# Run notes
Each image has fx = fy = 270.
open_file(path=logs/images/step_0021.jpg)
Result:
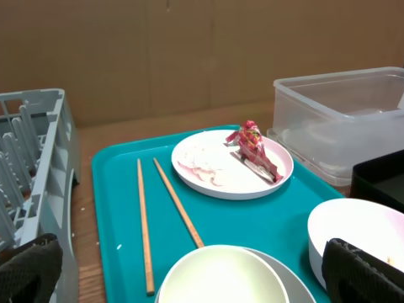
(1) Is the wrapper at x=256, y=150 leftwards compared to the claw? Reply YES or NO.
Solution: NO.
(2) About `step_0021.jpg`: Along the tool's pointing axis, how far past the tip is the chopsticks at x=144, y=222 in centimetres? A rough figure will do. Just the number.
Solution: 19
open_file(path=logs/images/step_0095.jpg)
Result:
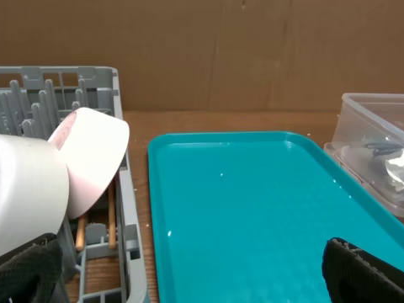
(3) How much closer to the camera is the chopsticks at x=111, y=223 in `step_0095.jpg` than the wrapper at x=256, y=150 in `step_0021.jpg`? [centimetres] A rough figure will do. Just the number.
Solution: 14
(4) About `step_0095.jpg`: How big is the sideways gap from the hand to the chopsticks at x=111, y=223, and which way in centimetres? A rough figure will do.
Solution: left by 9
